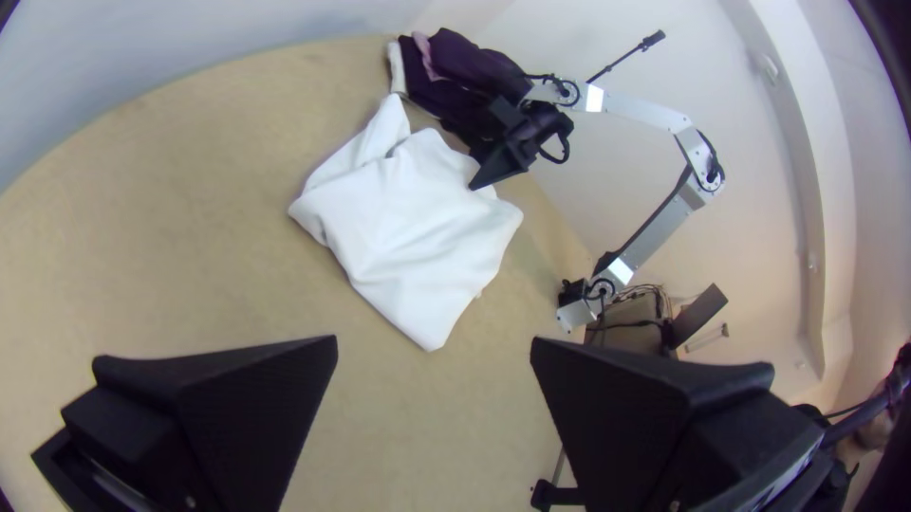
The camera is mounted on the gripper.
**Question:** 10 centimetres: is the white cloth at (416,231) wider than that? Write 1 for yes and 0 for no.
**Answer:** 1

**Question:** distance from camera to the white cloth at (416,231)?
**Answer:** Its depth is about 382 millimetres.

